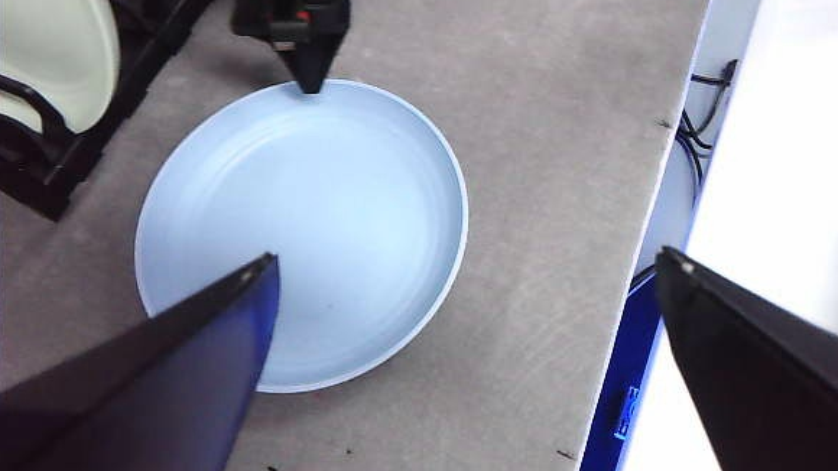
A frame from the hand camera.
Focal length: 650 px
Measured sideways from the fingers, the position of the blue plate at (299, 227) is 4.2 in to the left.
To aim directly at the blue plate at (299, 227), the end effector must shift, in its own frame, down.
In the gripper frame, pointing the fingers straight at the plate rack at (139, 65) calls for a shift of 9.1 in to the left and 1.6 in down.
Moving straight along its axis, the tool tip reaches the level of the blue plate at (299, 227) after 10.1 in.
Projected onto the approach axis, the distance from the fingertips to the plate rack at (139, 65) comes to 13.2 in.
